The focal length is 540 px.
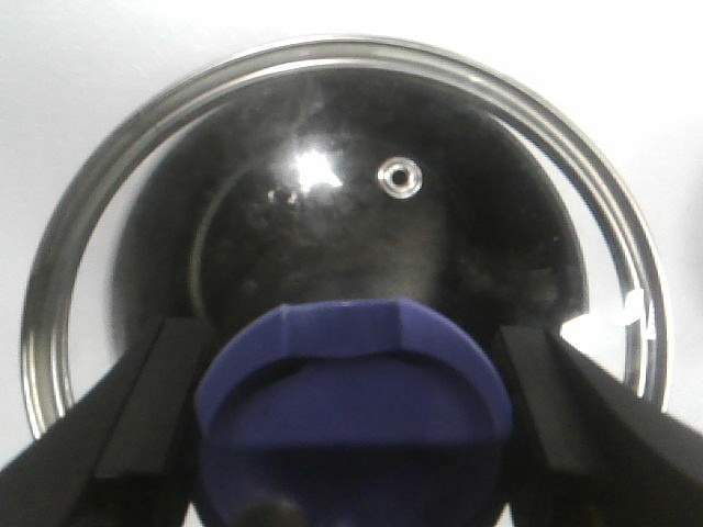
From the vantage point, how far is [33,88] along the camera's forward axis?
0.254 metres

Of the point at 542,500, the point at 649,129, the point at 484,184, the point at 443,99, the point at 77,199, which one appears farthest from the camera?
the point at 649,129

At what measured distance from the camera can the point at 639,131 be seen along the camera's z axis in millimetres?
279

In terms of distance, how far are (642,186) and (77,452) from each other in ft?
0.937

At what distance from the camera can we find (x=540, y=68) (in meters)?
0.272

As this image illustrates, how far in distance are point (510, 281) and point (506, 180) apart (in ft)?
0.159

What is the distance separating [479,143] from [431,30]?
7.1 cm

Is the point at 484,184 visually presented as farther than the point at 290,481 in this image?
Yes

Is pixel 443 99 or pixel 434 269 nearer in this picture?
pixel 443 99

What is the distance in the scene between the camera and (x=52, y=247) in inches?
6.97

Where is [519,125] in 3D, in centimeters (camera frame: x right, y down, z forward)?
(5.9, -4.1, 19.1)

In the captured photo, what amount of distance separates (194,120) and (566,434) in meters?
0.152

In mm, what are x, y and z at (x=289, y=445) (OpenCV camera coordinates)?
(-10, 34, 90)

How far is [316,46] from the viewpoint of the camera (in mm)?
185

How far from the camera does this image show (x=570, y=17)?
0.886ft

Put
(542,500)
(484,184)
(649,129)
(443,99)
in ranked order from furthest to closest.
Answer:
(649,129) > (484,184) > (443,99) > (542,500)

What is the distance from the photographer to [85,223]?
0.181 m

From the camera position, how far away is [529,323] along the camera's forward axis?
257mm

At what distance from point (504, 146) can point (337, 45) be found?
90 millimetres

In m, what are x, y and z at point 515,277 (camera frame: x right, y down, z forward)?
(0.077, 0.017, 0.257)

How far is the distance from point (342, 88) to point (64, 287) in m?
0.121

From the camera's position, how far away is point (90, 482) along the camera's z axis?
0.245ft

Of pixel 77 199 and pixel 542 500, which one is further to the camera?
pixel 77 199
